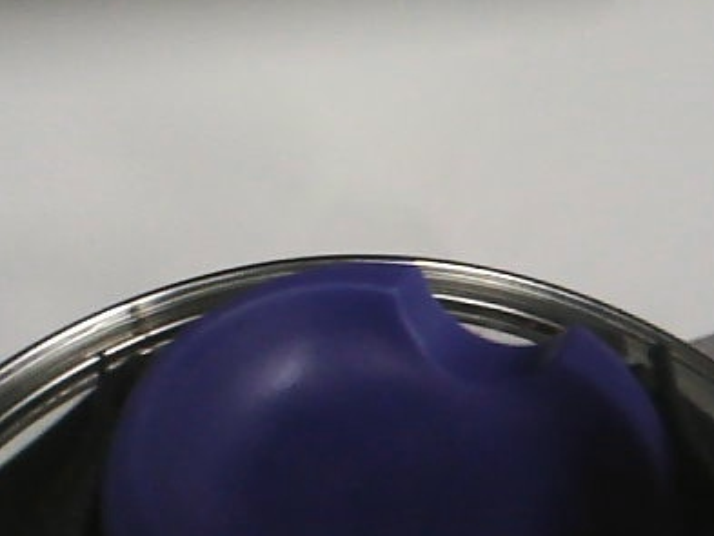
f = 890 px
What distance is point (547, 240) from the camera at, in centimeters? Approx. 49.5 cm.
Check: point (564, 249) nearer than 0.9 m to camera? Yes.
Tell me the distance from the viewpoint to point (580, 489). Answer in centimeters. Approx. 9.1 cm.
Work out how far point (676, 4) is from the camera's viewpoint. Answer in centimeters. Approx. 45.1 cm.
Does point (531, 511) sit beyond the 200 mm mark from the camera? No.
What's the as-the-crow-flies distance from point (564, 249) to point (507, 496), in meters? Approx. 0.425 m.
